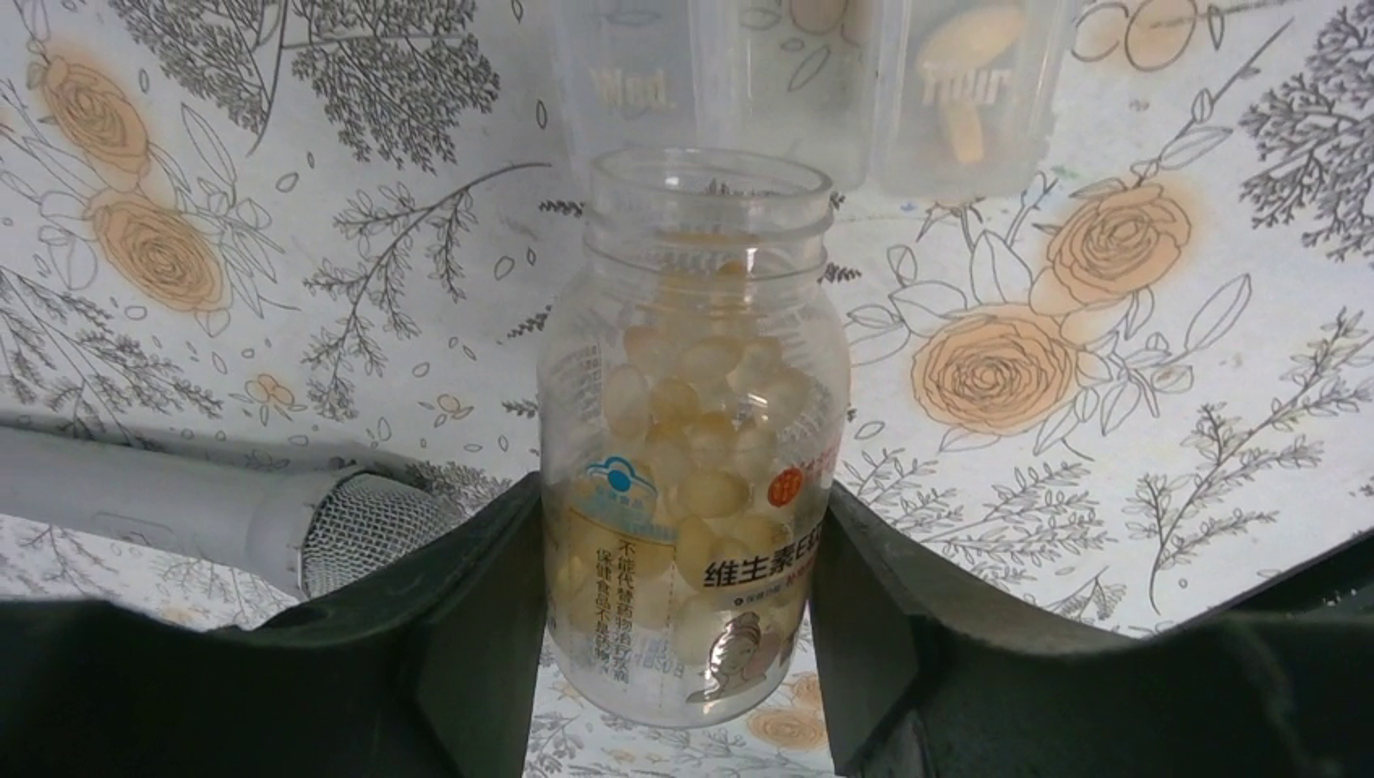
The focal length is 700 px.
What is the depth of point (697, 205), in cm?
8.5
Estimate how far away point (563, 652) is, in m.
0.126
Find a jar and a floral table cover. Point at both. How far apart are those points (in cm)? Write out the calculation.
Jar: at (694, 363), depth ≈ 9.3 cm
Floral table cover: at (294, 209), depth ≈ 18.4 cm
Offset across the image ≈ 11.5 cm
Depth offset = 18.4 − 9.3 = 9.1 cm
Straight-line distance = √(offset across the image² + depth offset²) = √(11.5² + 9.1²) = 14.7 cm
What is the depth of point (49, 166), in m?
0.190
